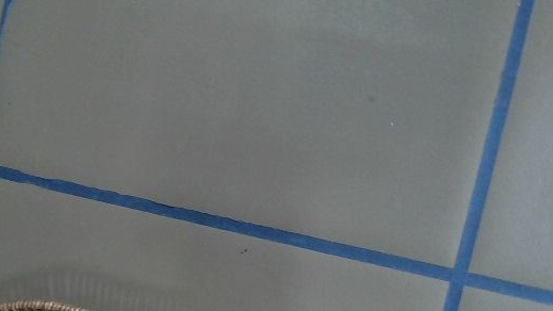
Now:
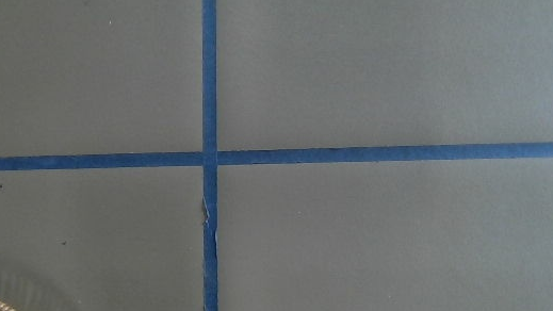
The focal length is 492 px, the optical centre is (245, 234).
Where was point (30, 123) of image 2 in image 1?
[288, 198]
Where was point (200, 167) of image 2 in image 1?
[447, 283]
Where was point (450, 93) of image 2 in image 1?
out of view
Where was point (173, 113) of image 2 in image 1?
[432, 225]
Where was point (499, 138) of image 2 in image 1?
out of view
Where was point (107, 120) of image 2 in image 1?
[364, 215]
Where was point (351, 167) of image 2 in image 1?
out of view
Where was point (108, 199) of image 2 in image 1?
[347, 290]
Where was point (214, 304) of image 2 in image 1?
out of view
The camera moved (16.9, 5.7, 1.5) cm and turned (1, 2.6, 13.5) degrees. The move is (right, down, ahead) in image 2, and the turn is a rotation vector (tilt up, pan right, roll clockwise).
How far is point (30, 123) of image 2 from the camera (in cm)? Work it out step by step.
Same point in image 1: (288, 198)
Lens distortion: small
With the camera's turn undone = (288, 198) rotated by (-1, -2.6, -13.5) degrees = (257, 200)
Disparity in x = 257 − 30 = 227 px
Pixels from centre = 257 − 245 = 12 px
Depth = (focal length × move right − pixels from centre × move ahead) ÷ disparity = (492 × 16.9 − 12 × 1.5) ÷ 227 = (8314.8 − 18) ÷ 227 = 8296.8 ÷ 227 = 36.5 cm
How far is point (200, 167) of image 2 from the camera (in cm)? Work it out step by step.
Same point in image 1: (447, 283)
Lens distortion: small
With the camera's turn undone = (447, 283) rotated by (-1, -2.6, -13.5) degrees = (428, 246)
Disparity in x = 428 − 200 = 228 px
Pixels from centre = 428 − 245 = 183 px
Depth = (focal length × move right − pixels from centre × move ahead) ÷ disparity = (492 × 16.9 − 183 × 1.5) ÷ 228 = (8314.8 − 274.5) ÷ 228 = 8040.3 ÷ 228 = 35.3 cm
